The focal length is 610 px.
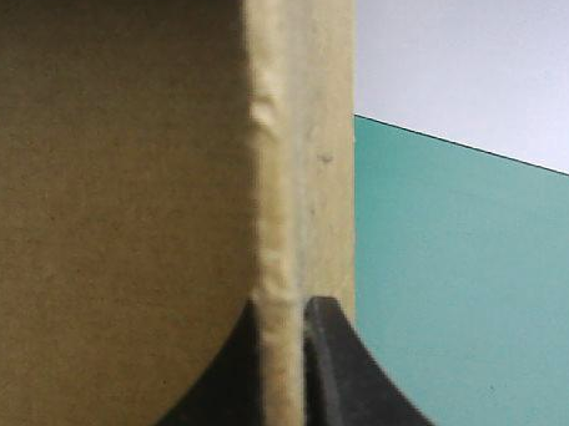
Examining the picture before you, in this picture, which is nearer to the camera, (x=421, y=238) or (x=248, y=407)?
(x=248, y=407)

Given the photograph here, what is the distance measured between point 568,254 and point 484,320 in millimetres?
97

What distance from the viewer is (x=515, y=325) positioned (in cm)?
49.8

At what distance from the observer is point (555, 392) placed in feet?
1.54

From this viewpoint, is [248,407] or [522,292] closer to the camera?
[248,407]

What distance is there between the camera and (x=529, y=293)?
1.677ft

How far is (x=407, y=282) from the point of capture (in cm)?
52.5

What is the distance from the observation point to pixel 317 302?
0.12m

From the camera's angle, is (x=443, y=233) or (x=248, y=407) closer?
(x=248, y=407)

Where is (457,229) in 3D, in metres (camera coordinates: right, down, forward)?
(0.153, 0.015, 0.547)

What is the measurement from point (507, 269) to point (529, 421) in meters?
0.12

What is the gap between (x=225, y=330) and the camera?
0.22 meters

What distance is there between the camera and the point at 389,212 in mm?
561

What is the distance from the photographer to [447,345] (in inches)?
19.46

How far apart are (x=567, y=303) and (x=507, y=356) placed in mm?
70

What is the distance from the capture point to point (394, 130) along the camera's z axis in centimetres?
61.0

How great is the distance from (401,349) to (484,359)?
6.4cm

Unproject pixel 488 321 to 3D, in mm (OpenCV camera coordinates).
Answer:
(163, 87, 502)

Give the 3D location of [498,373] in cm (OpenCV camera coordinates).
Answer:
(16.3, 12.2, 48.0)

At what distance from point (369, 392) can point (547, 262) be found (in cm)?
48.6

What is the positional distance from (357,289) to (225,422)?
1.489ft
